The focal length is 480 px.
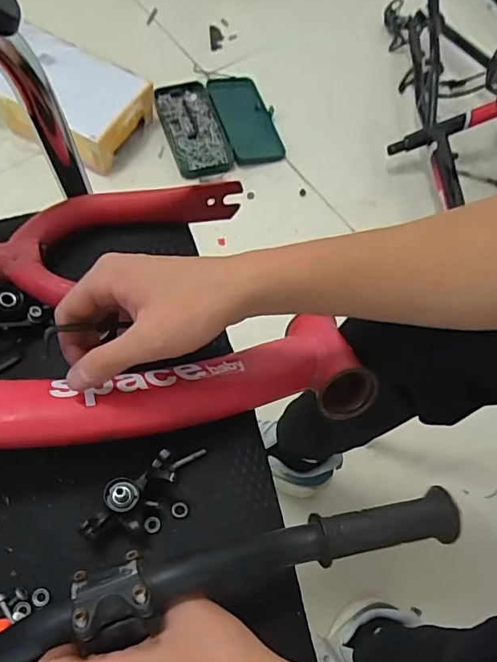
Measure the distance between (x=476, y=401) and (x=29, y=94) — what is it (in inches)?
19.37

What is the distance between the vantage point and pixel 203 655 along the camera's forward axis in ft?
0.654

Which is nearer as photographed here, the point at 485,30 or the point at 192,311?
the point at 192,311

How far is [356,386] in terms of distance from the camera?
0.402 metres

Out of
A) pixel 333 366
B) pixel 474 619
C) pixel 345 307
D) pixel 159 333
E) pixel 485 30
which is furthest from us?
pixel 485 30

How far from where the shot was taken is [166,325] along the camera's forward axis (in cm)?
28.1

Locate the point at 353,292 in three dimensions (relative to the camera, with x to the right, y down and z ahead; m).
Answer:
(0.061, -0.017, 0.319)

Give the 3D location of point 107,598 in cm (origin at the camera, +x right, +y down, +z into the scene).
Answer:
(-7.2, 13.5, 21.0)

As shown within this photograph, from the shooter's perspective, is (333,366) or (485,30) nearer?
(333,366)

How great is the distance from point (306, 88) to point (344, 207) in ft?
1.115

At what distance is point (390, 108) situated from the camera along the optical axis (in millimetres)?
1351

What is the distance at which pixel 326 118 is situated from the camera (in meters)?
1.300

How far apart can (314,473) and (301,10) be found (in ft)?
4.101

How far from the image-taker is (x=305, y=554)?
0.876 ft

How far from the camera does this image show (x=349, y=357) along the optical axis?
0.391m

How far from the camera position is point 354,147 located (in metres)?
1.266

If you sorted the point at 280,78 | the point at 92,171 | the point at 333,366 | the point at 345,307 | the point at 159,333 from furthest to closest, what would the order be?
the point at 280,78, the point at 92,171, the point at 333,366, the point at 345,307, the point at 159,333

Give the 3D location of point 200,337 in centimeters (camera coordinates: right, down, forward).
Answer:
(-3.1, 0.7, 29.5)

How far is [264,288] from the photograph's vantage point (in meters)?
0.304

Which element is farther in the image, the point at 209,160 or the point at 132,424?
the point at 209,160

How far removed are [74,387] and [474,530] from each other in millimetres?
803

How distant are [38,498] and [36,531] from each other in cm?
2.4

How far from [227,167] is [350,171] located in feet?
0.915
